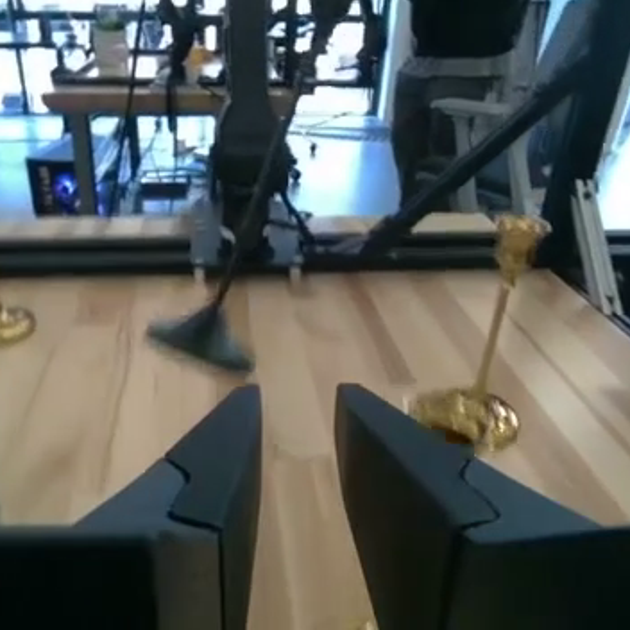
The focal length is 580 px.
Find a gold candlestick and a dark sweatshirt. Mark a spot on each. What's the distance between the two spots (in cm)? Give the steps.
Gold candlestick: pixel (469, 414), depth ≈ 45.3 cm
Dark sweatshirt: pixel (466, 15), depth ≈ 186.1 cm
Offset across the image ≈ 117.0 cm
Depth offset = 186.1 - 45.3 = 140.8 cm
Straight-line distance = √(offset across the image² + depth offset²) = √(117.0² + 140.8²) = 183.1 cm
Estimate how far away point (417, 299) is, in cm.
64.8
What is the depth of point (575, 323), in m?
0.61
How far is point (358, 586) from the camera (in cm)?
33.5
